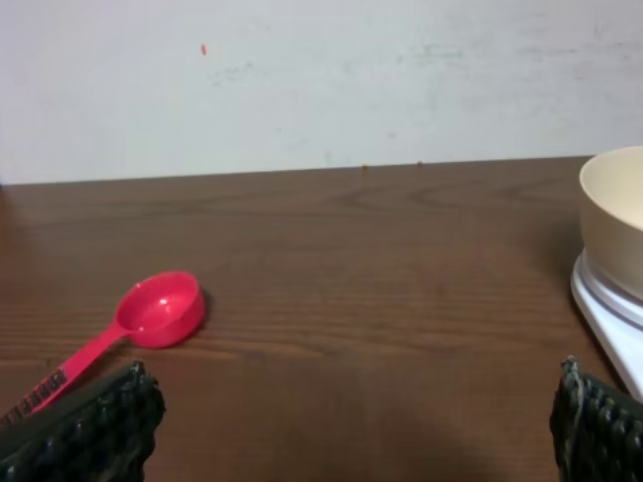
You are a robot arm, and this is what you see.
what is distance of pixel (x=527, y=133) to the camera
56.6 cm.
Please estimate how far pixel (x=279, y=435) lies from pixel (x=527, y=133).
50.1 cm.
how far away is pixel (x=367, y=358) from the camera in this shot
31.5 cm.
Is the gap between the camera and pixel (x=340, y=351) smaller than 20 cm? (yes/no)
No.
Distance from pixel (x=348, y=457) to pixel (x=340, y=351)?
8.4 cm.
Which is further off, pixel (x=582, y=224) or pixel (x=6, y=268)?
Pixel (x=6, y=268).
